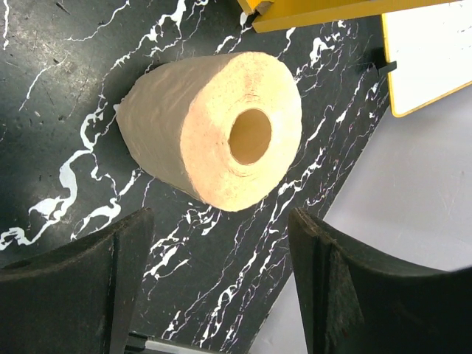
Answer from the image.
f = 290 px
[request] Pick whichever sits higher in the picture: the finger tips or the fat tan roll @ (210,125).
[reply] In the picture, the fat tan roll @ (210,125) appears higher than the finger tips.
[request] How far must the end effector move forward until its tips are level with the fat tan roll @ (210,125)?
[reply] For the fingertips to be even with the fat tan roll @ (210,125), the arm must advance 58 mm.
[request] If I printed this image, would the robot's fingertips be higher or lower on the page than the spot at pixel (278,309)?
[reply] In the image, the robot's fingertips appear higher than the spot at pixel (278,309).
